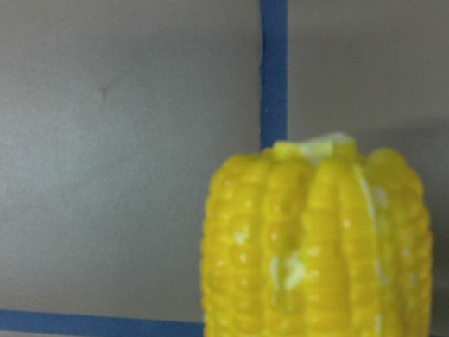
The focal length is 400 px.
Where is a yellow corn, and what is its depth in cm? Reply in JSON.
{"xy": [316, 246], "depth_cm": 8.7}
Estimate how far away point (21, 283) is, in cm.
17.4
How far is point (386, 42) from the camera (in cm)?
13.8
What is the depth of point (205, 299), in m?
0.102
